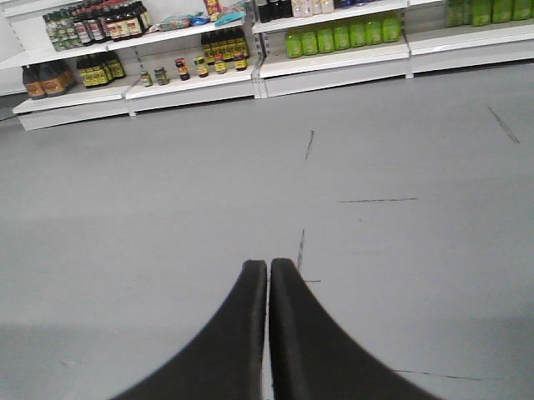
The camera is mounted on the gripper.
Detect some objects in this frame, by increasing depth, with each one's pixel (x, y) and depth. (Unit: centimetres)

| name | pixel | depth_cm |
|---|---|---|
| white store shelf | [459, 37] | 237.7 |
| green bottle | [391, 27] | 248.5 |
| green bottle | [373, 22] | 249.2 |
| green bottle | [357, 26] | 251.9 |
| green bottle | [324, 32] | 255.2 |
| green bottle | [341, 33] | 255.2 |
| white store shelf | [148, 38] | 259.8 |
| green bottle | [309, 40] | 260.1 |
| green bottle | [294, 44] | 263.6 |
| white store shelf | [277, 63] | 267.1 |
| small condiment jar | [202, 67] | 271.2 |
| small condiment jar | [180, 64] | 271.8 |
| small condiment jar | [145, 77] | 282.8 |
| white store shelf | [78, 95] | 298.9 |

